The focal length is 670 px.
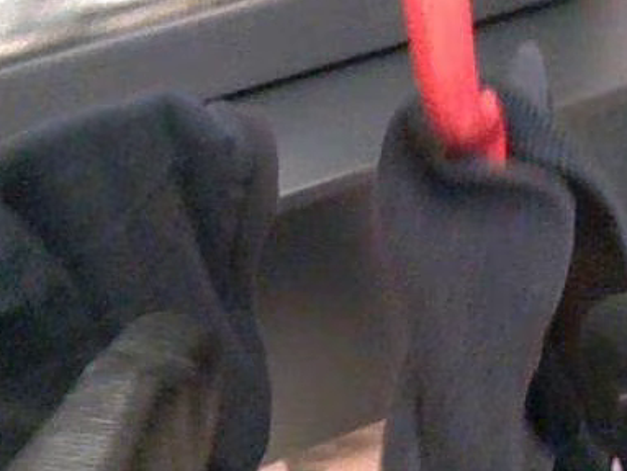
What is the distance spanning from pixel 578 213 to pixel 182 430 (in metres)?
0.066

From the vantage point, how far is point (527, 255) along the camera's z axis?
9.7 cm

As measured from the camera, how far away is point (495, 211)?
0.096 metres

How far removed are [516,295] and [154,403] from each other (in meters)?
0.056

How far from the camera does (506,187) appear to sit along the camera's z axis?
9.4 centimetres

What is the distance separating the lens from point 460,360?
100 millimetres

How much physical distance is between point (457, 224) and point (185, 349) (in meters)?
0.043

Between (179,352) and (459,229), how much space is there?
0.044m

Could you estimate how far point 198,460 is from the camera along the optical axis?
0.270 ft

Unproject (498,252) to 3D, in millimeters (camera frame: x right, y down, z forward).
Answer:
(28, 3, 98)

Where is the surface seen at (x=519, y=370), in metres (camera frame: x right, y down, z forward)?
(0.032, 0.021, 0.102)

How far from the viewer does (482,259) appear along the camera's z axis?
98mm

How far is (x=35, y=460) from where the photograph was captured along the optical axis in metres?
0.063

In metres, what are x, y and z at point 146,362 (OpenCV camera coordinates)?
(-0.019, 0.015, 0.078)

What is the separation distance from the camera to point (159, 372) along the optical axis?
7.7cm

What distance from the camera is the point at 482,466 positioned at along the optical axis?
0.339 feet
